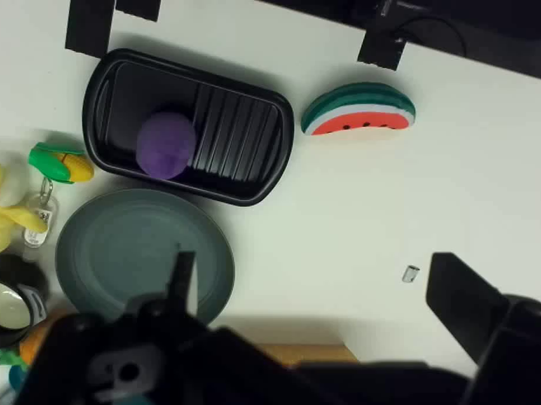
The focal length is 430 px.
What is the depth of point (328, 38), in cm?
49.9
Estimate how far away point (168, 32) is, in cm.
50.2
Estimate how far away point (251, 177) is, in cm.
56.4
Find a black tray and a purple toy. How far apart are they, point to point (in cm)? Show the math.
Black tray: at (141, 85), depth ≈ 52.4 cm
Purple toy: at (167, 135), depth ≈ 50.0 cm
Gap in the image plane ≈ 7.4 cm
Depth gap = 52.4 - 50.0 = 2.4 cm
Straight-line distance = sqrt(gap in the image plane^2 + depth gap^2) = sqrt(7.4^2 + 2.4^2) = 7.8 cm
